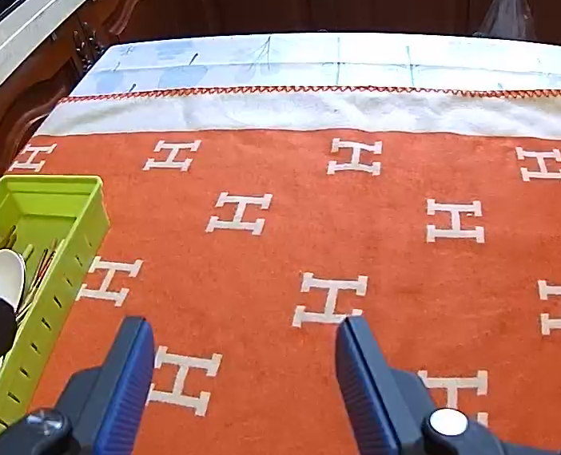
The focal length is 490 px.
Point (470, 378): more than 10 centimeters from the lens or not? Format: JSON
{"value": true}
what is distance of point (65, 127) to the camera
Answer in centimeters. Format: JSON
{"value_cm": 52.6}
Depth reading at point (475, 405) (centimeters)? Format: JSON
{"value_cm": 27.3}
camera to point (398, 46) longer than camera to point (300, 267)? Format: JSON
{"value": true}
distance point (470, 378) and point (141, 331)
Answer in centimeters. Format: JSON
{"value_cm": 24.4}
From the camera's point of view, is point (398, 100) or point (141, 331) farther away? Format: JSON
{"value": "point (398, 100)"}
